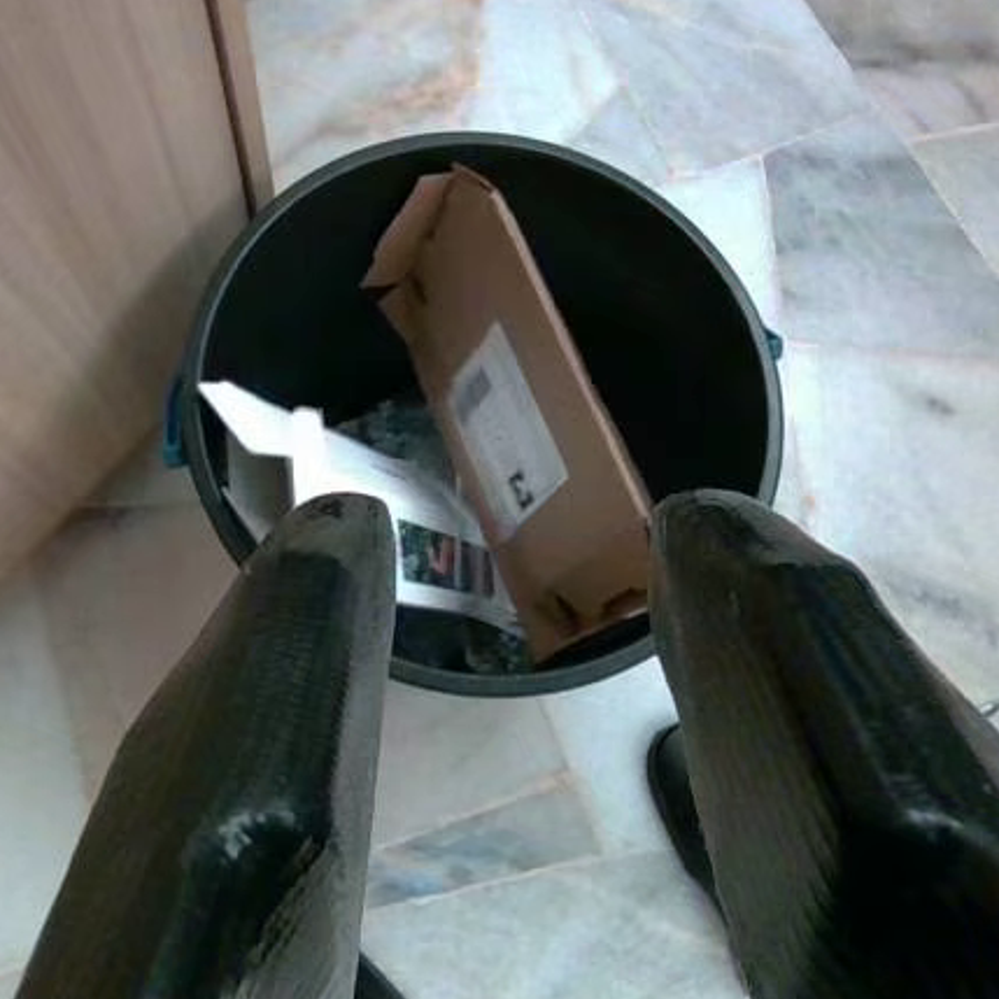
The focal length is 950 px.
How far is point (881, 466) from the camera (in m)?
0.772
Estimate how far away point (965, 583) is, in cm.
74.7
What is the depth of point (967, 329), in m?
0.826
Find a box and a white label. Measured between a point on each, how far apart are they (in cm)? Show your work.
Box: at (543, 464), depth ~ 50.5 cm
White label: at (497, 413), depth ~ 52.8 cm
Offset in the image plane ~ 3.7 cm
Depth offset = 52.8 - 50.5 = 2.3 cm
Distance = sqrt(offset in the image plane**2 + depth offset**2) = sqrt(3.7**2 + 2.3**2) = 4.4 cm
